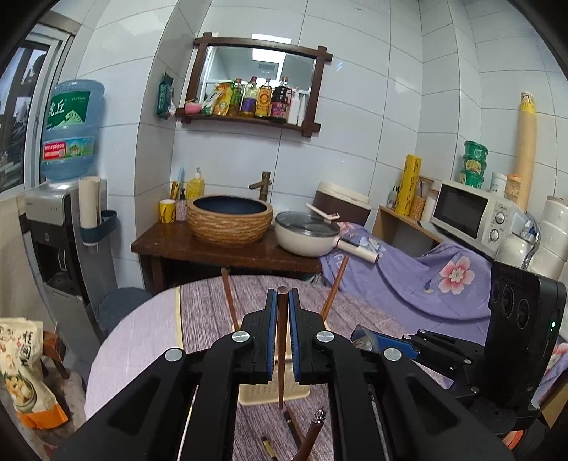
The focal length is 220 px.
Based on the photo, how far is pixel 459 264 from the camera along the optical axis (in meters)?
0.642

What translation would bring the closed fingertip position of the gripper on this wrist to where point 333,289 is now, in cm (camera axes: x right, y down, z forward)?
(7.7, 4.5, 19.2)

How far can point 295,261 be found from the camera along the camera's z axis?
2.776 ft

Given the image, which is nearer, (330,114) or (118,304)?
(118,304)

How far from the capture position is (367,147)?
115.3 centimetres

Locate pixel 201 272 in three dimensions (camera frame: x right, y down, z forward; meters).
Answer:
(-0.417, 0.170, 1.035)

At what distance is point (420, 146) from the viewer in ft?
3.673

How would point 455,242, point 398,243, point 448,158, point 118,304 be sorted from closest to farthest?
1. point 118,304
2. point 455,242
3. point 448,158
4. point 398,243

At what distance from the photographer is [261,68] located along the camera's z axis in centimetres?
92.4

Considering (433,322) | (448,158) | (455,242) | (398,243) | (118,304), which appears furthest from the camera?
(398,243)

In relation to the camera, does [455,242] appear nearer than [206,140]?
Yes

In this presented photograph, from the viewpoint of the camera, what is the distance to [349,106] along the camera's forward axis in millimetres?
1047

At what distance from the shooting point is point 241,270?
872 mm

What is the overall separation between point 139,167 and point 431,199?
55.29 inches

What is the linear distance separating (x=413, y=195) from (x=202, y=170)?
1.201 m

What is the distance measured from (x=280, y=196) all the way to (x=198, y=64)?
0.919m

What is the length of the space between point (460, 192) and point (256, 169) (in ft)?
3.472

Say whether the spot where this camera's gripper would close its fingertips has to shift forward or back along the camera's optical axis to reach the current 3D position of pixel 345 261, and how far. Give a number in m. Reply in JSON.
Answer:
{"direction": "forward", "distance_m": 0.207}

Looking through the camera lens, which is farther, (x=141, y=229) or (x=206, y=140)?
(x=206, y=140)

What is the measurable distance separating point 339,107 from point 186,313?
122.0 centimetres

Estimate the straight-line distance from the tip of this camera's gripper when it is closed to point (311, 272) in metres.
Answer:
0.740

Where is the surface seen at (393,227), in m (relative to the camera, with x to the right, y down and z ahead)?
(0.726, -0.074, 1.308)

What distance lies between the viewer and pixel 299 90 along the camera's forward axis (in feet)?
3.251

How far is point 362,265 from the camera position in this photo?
83.6cm

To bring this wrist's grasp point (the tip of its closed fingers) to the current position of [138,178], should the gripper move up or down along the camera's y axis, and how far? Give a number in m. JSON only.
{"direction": "up", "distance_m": 0.281}

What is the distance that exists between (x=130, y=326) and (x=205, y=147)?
971 millimetres

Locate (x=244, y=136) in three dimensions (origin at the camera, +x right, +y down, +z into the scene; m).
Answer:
(-0.208, -0.542, 1.059)
